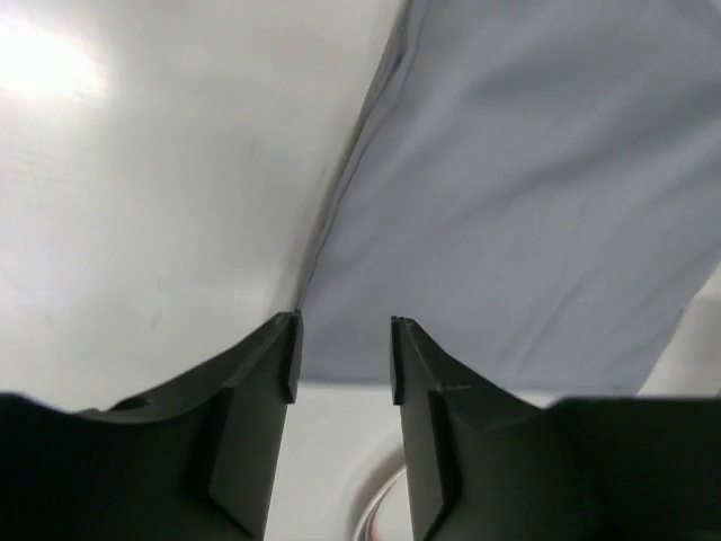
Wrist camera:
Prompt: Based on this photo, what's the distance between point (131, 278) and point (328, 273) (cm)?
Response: Approximately 11.9 cm

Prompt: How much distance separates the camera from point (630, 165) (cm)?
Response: Approximately 37.8 cm

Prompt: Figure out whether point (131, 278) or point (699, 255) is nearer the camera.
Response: Point (131, 278)

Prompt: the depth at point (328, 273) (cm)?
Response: Approximately 29.9 cm

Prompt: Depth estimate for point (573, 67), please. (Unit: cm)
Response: Approximately 31.0 cm

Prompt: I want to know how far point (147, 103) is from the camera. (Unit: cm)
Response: Approximately 22.0 cm

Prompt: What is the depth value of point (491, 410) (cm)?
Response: Approximately 7.2 cm

